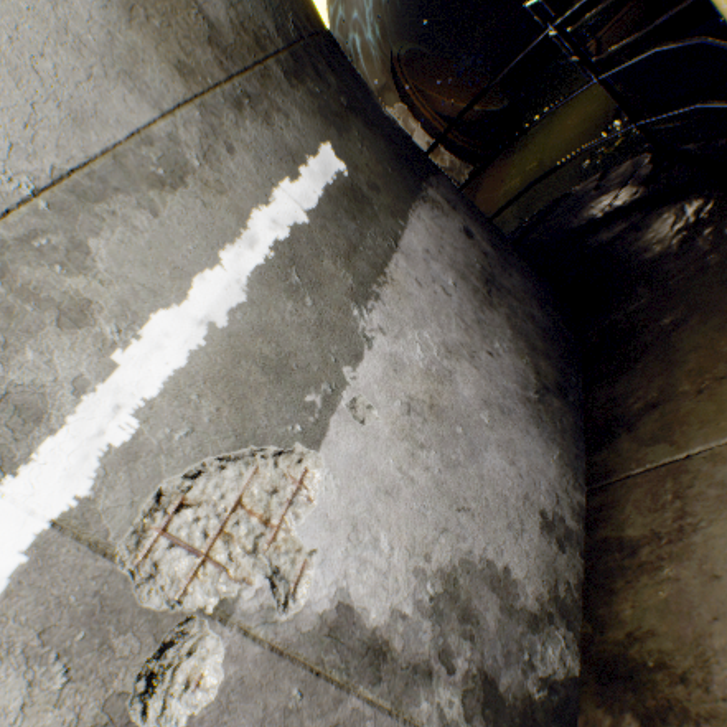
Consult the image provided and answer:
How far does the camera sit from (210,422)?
1428 millimetres

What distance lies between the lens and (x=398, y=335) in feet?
6.85

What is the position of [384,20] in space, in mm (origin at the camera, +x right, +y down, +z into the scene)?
(477, -7050, 11432)

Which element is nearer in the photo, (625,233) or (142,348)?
(142,348)

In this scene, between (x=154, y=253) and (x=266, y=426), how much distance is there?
0.58 m

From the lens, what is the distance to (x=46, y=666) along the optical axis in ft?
3.26

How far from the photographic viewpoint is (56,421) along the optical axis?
1.19 metres

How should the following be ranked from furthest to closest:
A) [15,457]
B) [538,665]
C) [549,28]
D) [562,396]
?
[549,28], [562,396], [538,665], [15,457]

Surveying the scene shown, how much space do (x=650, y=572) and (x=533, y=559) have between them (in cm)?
42

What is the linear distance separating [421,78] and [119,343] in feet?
39.7

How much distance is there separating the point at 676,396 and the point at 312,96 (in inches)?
84.5

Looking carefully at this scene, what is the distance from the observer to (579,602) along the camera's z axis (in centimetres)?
199

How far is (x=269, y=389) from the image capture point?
160cm

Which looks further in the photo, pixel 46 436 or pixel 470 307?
pixel 470 307

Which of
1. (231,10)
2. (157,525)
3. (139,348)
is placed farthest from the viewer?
(231,10)

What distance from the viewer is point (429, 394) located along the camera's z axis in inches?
80.2

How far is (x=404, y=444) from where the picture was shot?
1.84 m

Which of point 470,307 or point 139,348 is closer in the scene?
point 139,348

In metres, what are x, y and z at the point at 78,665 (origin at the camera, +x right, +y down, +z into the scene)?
(-0.56, 0.60, 1.02)

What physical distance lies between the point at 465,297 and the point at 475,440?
817 millimetres

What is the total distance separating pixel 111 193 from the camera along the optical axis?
1.52 metres

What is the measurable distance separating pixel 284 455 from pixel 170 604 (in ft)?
1.61

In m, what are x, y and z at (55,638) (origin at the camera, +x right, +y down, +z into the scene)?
(-0.60, 0.54, 1.02)
